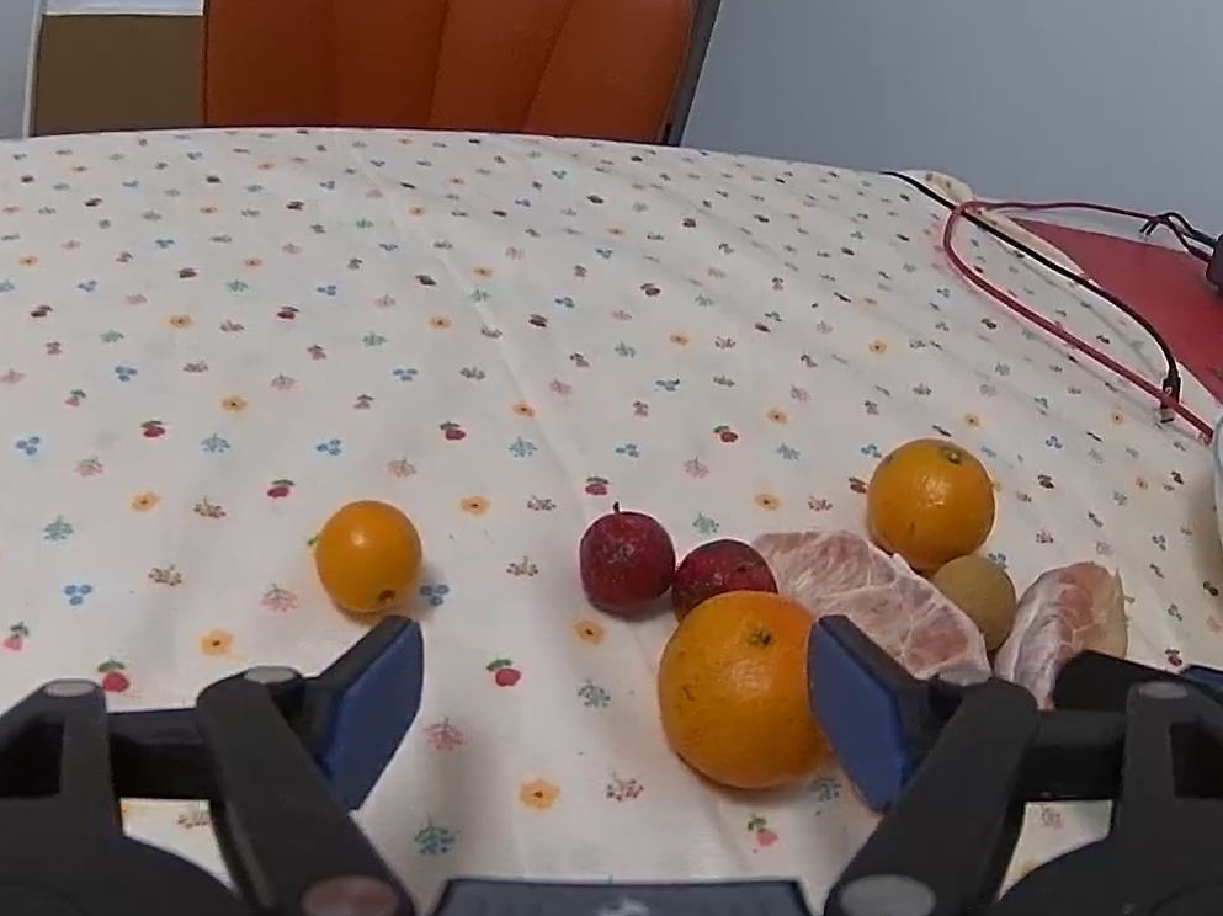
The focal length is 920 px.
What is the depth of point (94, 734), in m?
0.078
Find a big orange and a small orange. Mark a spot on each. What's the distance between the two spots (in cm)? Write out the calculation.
Big orange: pixel (929, 496), depth: about 25.5 cm
Small orange: pixel (368, 547), depth: about 20.1 cm
Difference across the image: about 14.6 cm
Depth difference = 25.5 - 20.1 = 5.4 cm
Straight-line distance = sqrt(difference across the image^2 + depth difference^2) = sqrt(14.6^2 + 5.4^2) = 15.6 cm
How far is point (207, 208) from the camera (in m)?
0.350
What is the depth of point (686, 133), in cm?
204.8
